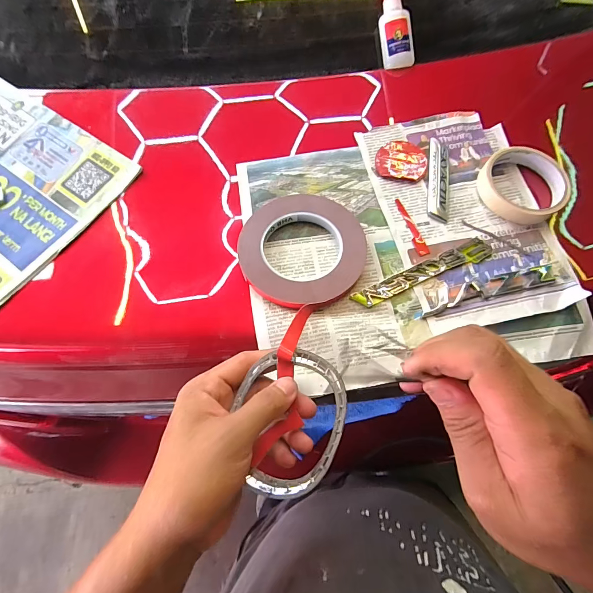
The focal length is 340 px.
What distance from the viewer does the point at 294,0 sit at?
1.457ft

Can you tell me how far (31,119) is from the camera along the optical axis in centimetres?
42.5

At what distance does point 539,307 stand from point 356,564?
273 millimetres

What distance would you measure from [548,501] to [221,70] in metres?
0.534

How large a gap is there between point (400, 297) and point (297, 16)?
1.303ft

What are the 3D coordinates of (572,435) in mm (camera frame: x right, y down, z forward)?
(117, 59, 143)

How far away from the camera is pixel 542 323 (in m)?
0.315

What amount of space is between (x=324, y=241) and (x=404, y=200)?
10.5 centimetres

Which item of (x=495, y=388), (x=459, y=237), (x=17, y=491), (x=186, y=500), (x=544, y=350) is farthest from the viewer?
(x=17, y=491)

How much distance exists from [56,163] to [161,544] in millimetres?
422

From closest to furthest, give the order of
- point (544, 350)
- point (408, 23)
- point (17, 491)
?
point (544, 350)
point (408, 23)
point (17, 491)

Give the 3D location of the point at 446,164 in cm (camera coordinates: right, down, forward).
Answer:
(17.0, -15.0, 38.0)

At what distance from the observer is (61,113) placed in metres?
0.422

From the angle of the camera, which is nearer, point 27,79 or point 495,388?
point 495,388

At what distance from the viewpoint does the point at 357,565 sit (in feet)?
0.842

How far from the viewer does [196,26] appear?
1.455 ft

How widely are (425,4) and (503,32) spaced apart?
0.385 feet

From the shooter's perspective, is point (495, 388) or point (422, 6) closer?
point (495, 388)

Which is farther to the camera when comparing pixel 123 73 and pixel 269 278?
pixel 123 73

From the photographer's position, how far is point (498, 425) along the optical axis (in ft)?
0.490

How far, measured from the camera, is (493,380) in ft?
0.477

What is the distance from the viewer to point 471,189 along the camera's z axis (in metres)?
0.375

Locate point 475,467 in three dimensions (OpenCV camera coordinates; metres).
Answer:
(0.089, 0.085, 0.167)
